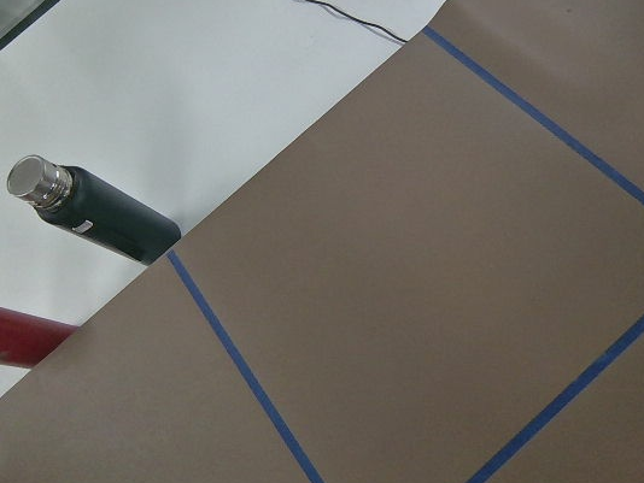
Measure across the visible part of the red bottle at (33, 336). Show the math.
True size: about 5.9 cm
Opposite edges: (26, 368), (38, 317)
Size in the image = sqrt((38 - 26)^2 + (368 - 317)^2) = 52 px
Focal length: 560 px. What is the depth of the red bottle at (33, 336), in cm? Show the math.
Depth = focal length * true size / size in the image = 560 * 5.9 / 52 = 63.5 cm
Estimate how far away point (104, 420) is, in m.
0.593
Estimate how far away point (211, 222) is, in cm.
65.2
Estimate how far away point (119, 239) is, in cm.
68.1
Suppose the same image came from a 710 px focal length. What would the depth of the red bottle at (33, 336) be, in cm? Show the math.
Depth = focal length * true size / size in the image = 710 * 5.9 / 52 = 80.6 cm
